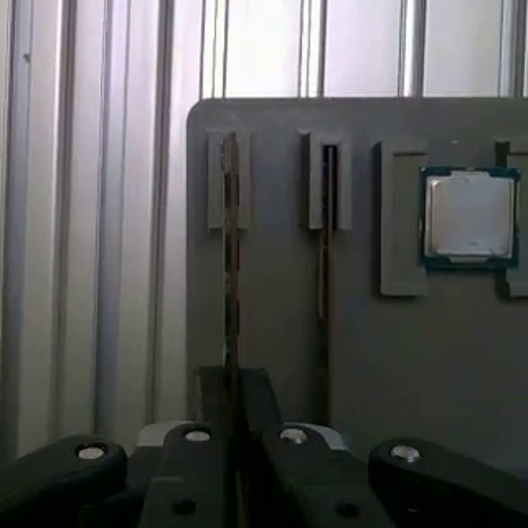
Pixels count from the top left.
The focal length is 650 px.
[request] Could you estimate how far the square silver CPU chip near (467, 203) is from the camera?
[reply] Roughly 23.7 cm from the viewpoint.
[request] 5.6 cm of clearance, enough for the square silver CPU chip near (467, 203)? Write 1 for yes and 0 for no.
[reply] 1
